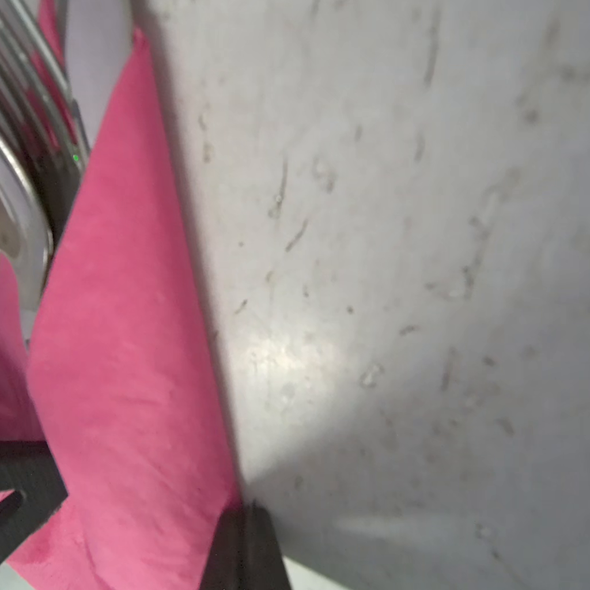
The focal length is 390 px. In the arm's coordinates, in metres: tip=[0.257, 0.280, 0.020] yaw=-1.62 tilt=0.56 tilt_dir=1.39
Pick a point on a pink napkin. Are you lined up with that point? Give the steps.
Pink napkin: pixel (114, 371)
Spot straight below the gripper: (245, 515)
Gap right in the image ≈ -0.024 m
Gap up in the image ≈ 0.040 m
Image right, in the arm's axes = (cos(yaw), sin(yaw)) = (cos(-1.62), sin(-1.62)) = (-0.049, -0.999)
Image up, in the arm's axes = (-sin(yaw), cos(yaw)) = (0.999, -0.049)
Move = gap right × image right + gap up × image up = -0.024 × (-0.049, -0.999) + 0.040 × (0.999, -0.049) = (0.041, 0.022) m
New position = tip + move = (0.257, 0.280) + (0.041, 0.022) = (0.298, 0.302) m
Length of the move = √(0.041² + 0.022²) = 0.047 m
Lined up (within 0.02 m)? 0.047 ≥ 0.02, so no
